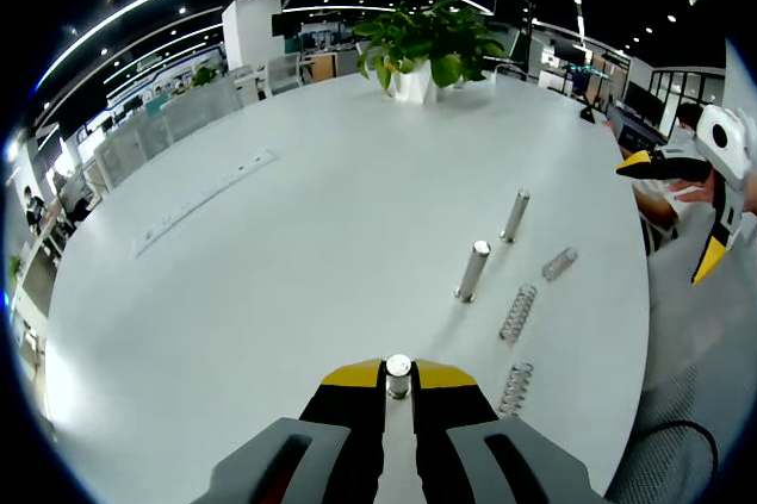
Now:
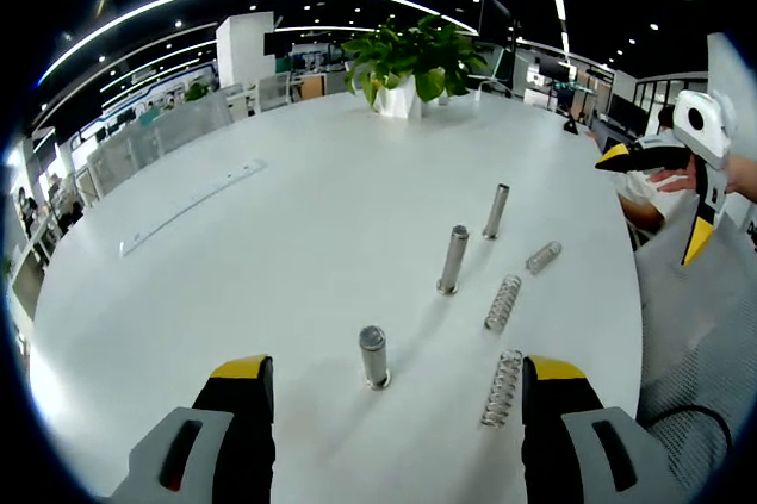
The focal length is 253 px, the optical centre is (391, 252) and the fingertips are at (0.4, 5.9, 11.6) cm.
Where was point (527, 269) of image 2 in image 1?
[543, 277]
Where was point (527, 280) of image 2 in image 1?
[542, 289]
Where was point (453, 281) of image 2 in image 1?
[471, 291]
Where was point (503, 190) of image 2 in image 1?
[523, 198]
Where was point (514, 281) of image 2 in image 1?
[530, 291]
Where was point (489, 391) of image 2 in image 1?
[500, 401]
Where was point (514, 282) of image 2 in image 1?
[529, 293]
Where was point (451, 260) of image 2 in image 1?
[470, 273]
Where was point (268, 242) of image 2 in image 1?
[284, 244]
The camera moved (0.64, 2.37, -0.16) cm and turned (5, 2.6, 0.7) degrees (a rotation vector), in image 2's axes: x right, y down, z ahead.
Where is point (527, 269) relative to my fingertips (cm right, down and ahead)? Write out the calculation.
Same point in image 1: (543, 277)
Lens distortion: significant, but it mostly cancels in the depth
Without the rotation = (543, 277) rotated by (-5, -2.6, -0.7) degrees = (530, 297)
Parallax in y = 297 - 269 = 28 px
Pixels from centre = 297 - 252 = 45 px
Depth = (focal length · move down - pixels from centre · move ahead) / parallax = (253 · 2.37 - 45 · (-0.16)) / 28 = (599.61 - (-7.2)) / 28 = 606.81 / 28 = 21.7 cm
Right of the camera ≈ 13.0 cm
Down from the camera ≈ 1.7 cm
Offset = (right, down, depth) - fingertips = (13.0, 1.7, 21.7) - (0.4, 5.9, 11.6) = (12.6, -4.2, 10.1) cm
Between the fingers? no
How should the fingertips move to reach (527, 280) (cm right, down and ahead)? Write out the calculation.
Same point in image 1: (542, 289)
Lens distortion: significant, but it mostly cancels in the depth
Without the rotation = (542, 289) rotated by (-5, -2.6, -0.7) degrees = (530, 309)
Parallax in y = 309 - 280 = 29 px
Pixels from centre = 309 - 252 = 57 px
Depth = (focal length · move down - pixels from centre · move ahead) / parallax = (253 · 2.37 - 57 · (-0.16)) / 29 = (599.61 - (-9.12)) / 29 = 608.73 / 29 = 21.0 cm
Right of the camera ≈ 12.6 cm
Down from the camera ≈ 2.6 cm
Offset = (right, down, depth) - fingertips = (12.6, 2.6, 21.0) - (0.4, 5.9, 11.6) = (12.2, -3.3, 9.4) cm
Between the fingers? no
